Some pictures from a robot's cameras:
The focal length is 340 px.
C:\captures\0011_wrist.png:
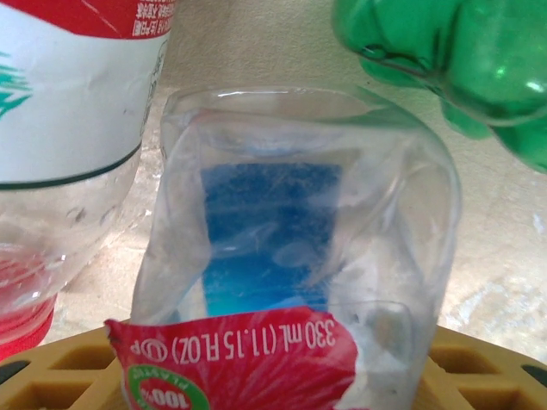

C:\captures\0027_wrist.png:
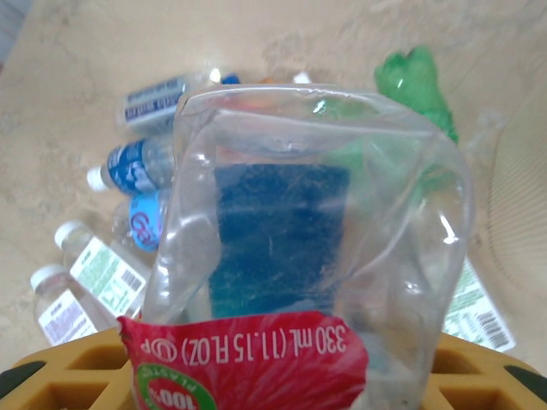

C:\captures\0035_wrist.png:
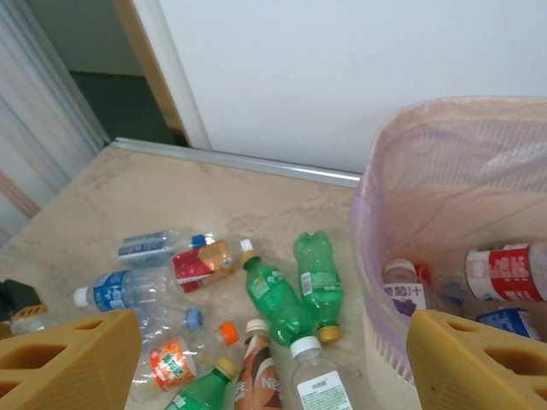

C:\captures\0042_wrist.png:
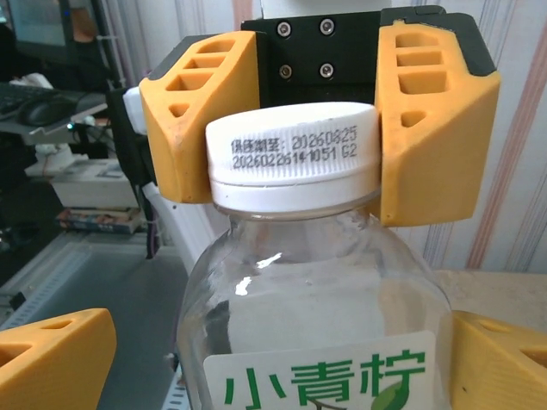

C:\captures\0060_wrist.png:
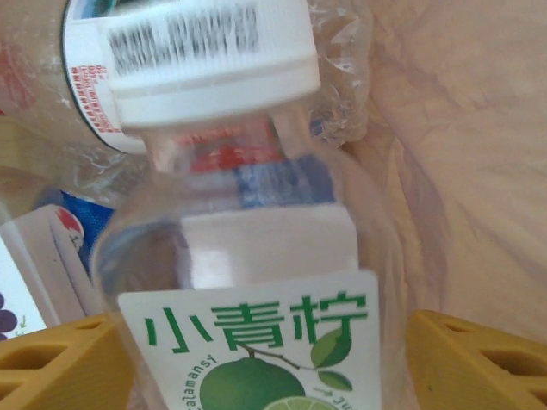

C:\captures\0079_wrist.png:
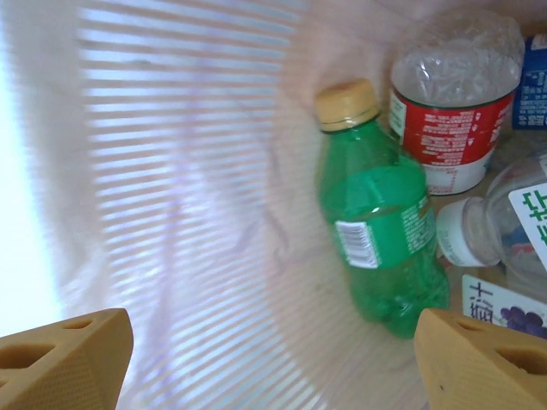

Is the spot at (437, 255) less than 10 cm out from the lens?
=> no
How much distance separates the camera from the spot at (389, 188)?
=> 17.1 cm
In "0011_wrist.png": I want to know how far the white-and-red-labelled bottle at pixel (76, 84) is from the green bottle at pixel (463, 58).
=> 5.7 cm
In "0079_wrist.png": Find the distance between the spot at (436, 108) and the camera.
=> 17.3 cm
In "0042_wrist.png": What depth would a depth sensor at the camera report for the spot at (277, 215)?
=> 6.8 cm
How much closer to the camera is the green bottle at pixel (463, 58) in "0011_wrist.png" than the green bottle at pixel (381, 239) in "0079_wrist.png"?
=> 12.6 cm
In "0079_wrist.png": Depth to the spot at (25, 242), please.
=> 12.5 cm
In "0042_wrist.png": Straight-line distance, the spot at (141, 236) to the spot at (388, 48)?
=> 91.1 cm
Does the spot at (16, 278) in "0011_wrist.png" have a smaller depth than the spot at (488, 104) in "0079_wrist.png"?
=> yes
